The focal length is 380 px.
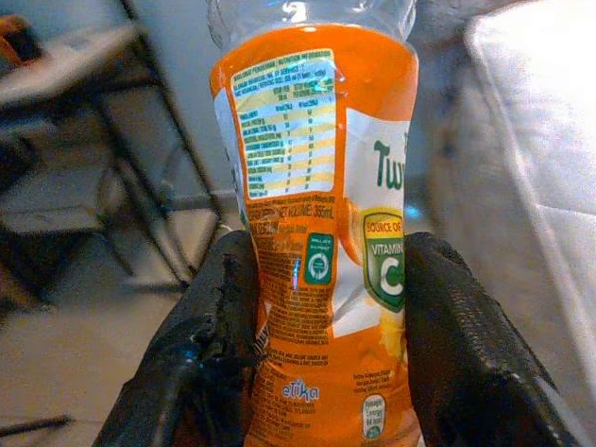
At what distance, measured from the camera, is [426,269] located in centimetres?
7.6

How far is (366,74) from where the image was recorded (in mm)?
71

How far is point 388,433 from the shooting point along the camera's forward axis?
0.077m

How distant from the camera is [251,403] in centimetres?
7.6

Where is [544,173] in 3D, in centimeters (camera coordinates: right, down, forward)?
(25.6, -5.2, 39.8)

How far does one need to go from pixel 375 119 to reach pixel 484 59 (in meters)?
0.672

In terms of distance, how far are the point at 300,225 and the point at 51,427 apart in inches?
44.63

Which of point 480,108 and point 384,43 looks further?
point 480,108

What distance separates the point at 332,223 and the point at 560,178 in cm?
40.3

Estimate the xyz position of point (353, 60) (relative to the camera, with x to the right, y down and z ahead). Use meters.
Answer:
(0.010, -0.030, 0.070)

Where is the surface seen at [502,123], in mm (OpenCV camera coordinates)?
(272, -133, 509)

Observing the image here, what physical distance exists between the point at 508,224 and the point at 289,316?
43.4cm

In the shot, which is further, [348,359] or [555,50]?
[555,50]

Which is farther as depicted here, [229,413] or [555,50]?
[555,50]

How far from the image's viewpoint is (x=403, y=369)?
7.8 centimetres

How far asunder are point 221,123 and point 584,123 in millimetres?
473

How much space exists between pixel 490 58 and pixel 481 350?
27.00 inches

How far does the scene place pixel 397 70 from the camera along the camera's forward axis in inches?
2.90

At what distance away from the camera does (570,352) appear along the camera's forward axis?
29.3 cm

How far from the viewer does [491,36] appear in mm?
655

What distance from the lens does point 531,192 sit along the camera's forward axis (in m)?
0.398
